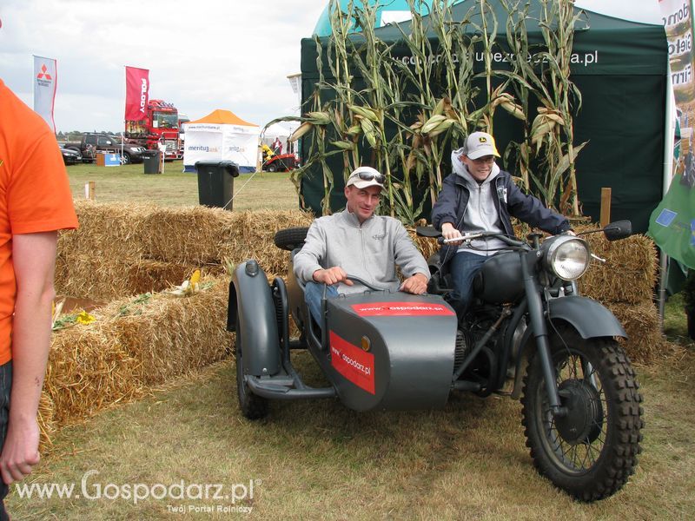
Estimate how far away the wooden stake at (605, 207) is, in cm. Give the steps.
Edges: (606, 187), (604, 226)
True span ~ 31.5 cm
Apparent span = sqrt((606 - 604)**2 + (226 - 187)**2) = 39 px
Focal length ~ 670 px
Distance = focal length * true span / apparent span = 670 * 31.5 / 39 = 541.2 cm
